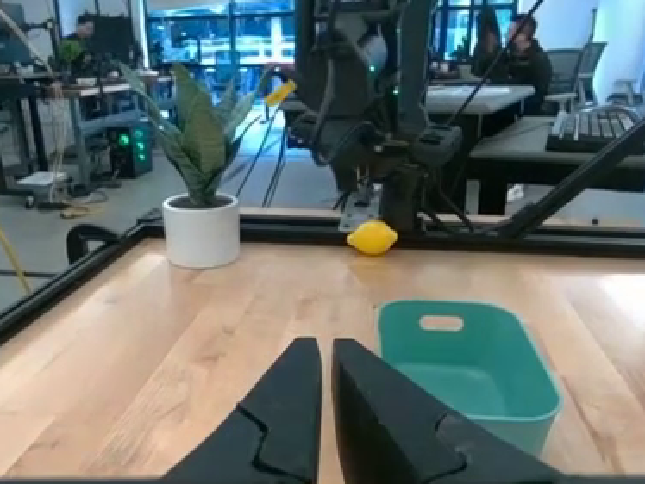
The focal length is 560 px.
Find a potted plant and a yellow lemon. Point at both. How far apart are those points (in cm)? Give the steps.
Potted plant: at (199, 143), depth ≈ 64.3 cm
Yellow lemon: at (371, 238), depth ≈ 70.3 cm
Gap in the image plane ≈ 23.4 cm
Depth gap = 70.3 − 64.3 = 6.0 cm
Straight-line distance = √(gap in the image plane² + depth gap²) = √(23.4² + 6.0²) = 24.2 cm
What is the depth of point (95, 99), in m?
4.56
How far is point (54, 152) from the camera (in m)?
4.44
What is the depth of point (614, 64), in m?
3.87
